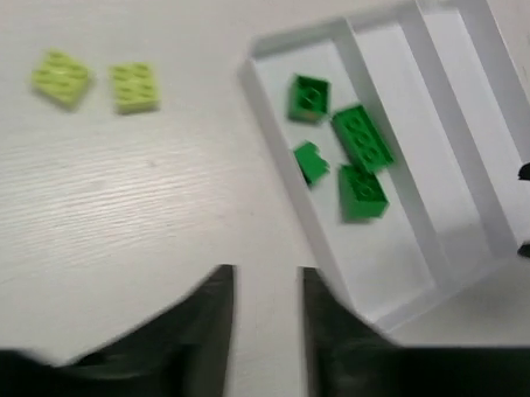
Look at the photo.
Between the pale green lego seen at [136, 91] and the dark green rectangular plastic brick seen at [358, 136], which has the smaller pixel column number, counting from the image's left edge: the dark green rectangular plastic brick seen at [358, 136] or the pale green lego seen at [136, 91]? the pale green lego
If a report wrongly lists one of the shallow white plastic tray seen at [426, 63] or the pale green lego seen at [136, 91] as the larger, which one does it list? the pale green lego
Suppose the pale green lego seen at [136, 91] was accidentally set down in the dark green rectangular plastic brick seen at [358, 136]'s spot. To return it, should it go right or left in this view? left
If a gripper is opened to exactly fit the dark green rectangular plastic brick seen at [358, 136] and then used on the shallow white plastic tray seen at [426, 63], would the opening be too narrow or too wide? too narrow
